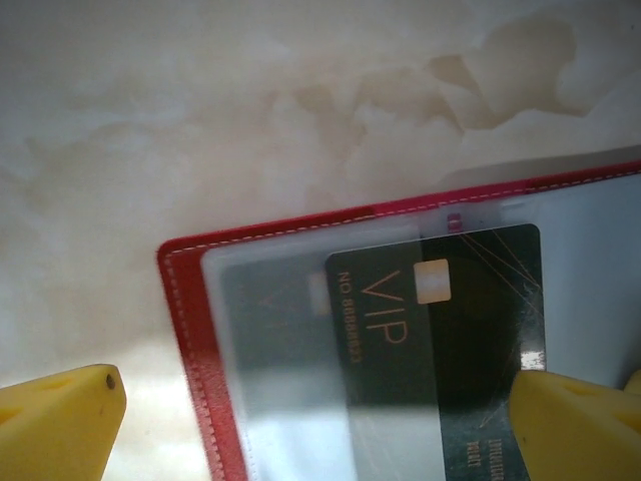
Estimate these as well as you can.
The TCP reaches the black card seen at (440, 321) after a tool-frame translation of 0.03 m right, 0.01 m up and 0.02 m forward.
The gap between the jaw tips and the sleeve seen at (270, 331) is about 0.02 m.
